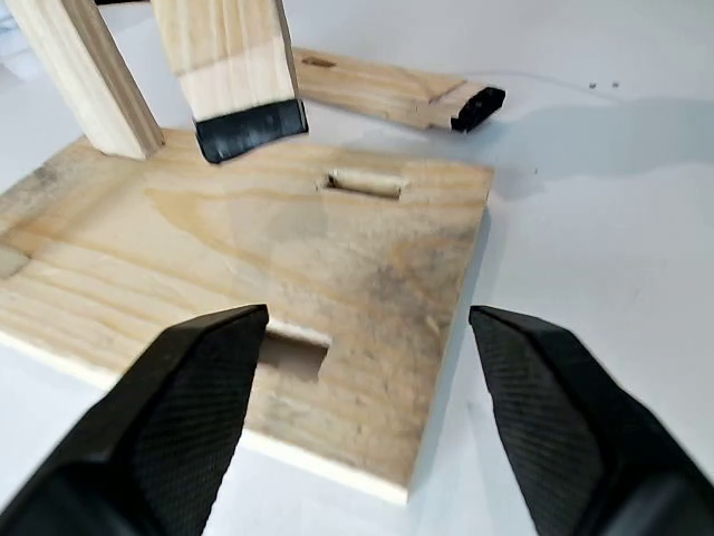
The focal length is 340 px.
Distance from camera: which is greater, the surface at (x=262, y=210) or the surface at (x=426, y=467)? -> surface at (x=262, y=210)
Distance from camera: which is greater, the surface at (x=208, y=296) or the surface at (x=377, y=362)? -> surface at (x=208, y=296)
distance from camera to the surface at (x=466, y=426) in centimeters? -> 11.4
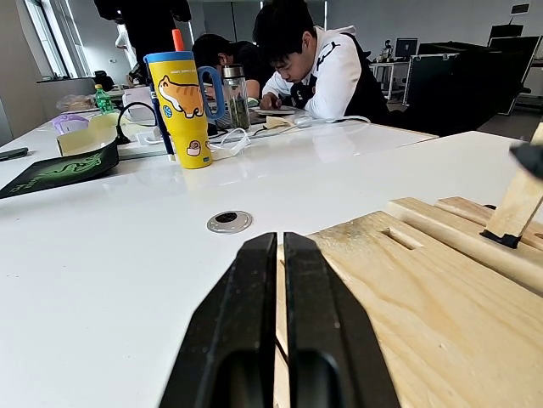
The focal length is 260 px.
Distance from camera: which is greater, the surface at (x=368, y=211) or the surface at (x=13, y=390)? -> surface at (x=368, y=211)
Distance from camera: which is greater, the surface at (x=108, y=189) or the surface at (x=529, y=347)? -> surface at (x=108, y=189)
distance from camera to the surface at (x=187, y=193) in centimeters? -> 43.7
